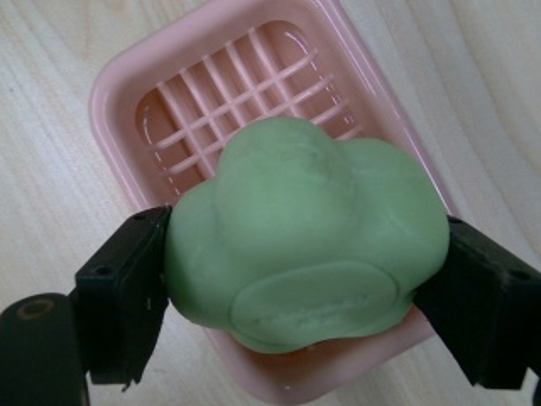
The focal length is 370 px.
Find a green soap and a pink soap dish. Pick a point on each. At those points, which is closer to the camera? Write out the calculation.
Green soap: pixel (308, 235), depth ≈ 6.4 cm
Pink soap dish: pixel (254, 60), depth ≈ 12.6 cm
Comparison: 6.4 < 12.6
Closer to the camera: green soap
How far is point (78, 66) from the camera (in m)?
0.144
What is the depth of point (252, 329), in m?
0.075
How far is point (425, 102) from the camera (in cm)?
13.9
